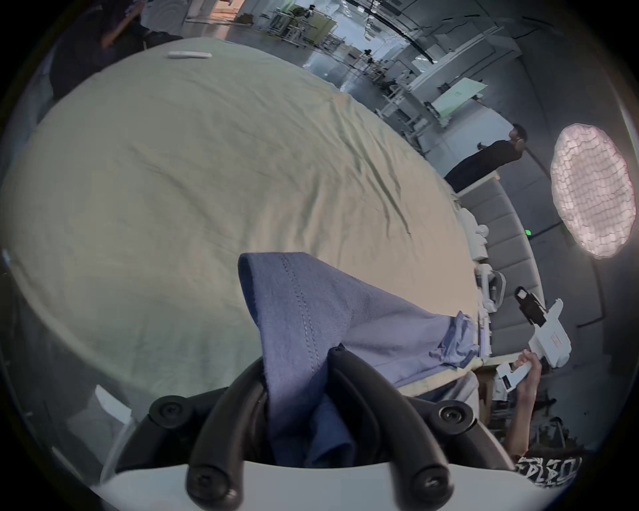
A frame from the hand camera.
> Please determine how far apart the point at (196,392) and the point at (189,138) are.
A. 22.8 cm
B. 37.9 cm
B
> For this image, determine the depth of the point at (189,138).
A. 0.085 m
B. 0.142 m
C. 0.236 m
C
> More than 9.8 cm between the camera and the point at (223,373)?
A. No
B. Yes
B
